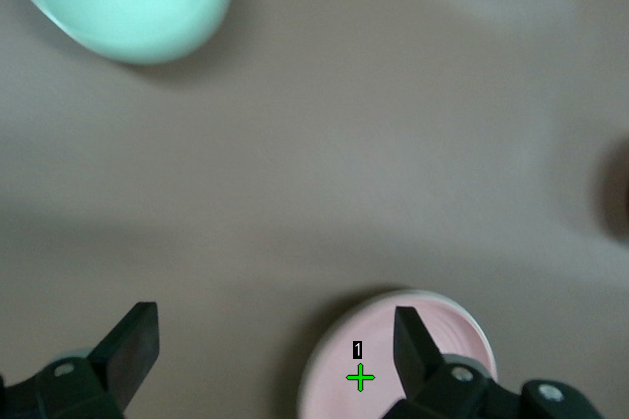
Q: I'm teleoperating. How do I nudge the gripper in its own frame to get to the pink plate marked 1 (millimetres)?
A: Right: 63 mm, down: 135 mm and forward: 181 mm.
